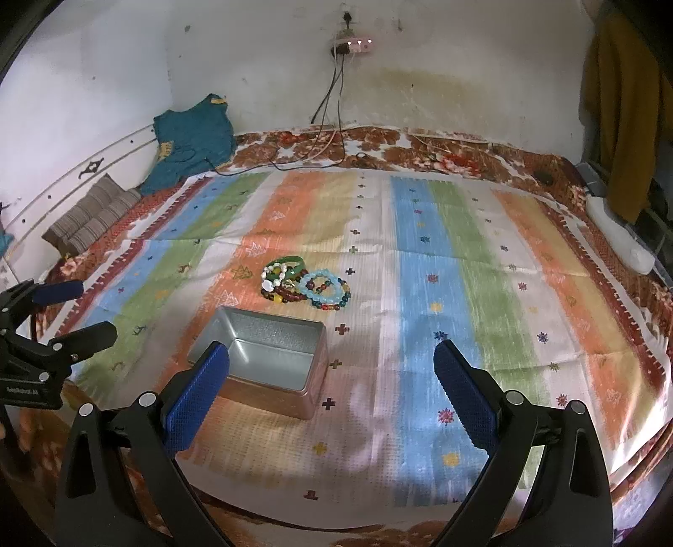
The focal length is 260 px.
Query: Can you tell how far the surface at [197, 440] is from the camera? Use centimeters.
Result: About 21.6 cm
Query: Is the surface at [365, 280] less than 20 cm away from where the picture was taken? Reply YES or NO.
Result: NO
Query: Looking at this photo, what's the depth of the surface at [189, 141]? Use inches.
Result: About 34.9 in
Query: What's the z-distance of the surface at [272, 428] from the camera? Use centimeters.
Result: About 24.0 cm
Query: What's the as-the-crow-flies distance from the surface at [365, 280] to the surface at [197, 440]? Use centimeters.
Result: About 34.1 cm
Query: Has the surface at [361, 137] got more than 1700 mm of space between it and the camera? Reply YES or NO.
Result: NO
